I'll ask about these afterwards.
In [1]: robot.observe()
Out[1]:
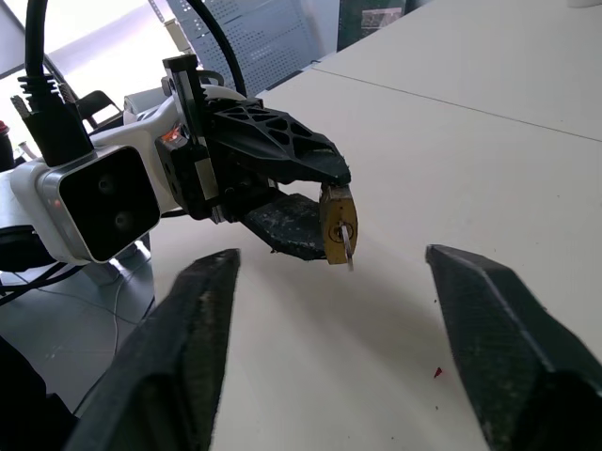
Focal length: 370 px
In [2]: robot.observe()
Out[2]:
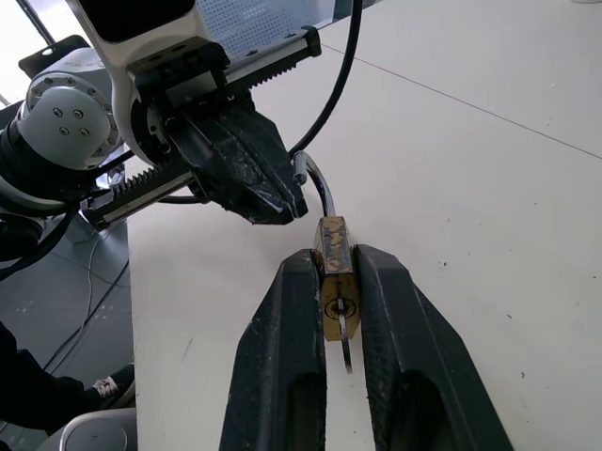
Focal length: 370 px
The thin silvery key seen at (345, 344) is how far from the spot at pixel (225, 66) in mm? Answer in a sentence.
That's roughly 106 millimeters.
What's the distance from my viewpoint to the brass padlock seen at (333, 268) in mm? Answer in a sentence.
It's 89 millimeters away.
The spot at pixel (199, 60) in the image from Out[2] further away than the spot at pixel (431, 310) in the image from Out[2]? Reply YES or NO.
YES
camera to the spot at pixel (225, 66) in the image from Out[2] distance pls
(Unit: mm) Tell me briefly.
Somewhere near 137 millimeters.
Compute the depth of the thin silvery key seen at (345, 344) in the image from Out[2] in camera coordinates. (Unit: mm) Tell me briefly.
Roughly 96 millimeters.
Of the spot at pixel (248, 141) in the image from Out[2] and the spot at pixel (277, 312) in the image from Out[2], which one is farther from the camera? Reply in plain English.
The spot at pixel (248, 141) in the image from Out[2], by depth.
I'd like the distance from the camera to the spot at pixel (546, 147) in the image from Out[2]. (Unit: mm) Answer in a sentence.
The depth is 308 millimeters.
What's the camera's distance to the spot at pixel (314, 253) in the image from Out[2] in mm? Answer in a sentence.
The depth is 96 millimeters.
